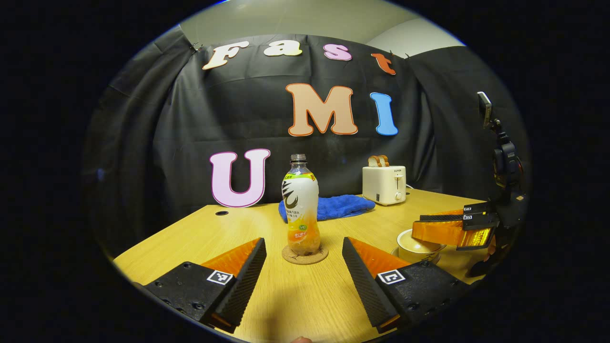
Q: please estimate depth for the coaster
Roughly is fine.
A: Approx. 9 inches
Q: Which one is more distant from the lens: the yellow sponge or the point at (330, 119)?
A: No yellow sponge in view, so I can't say.
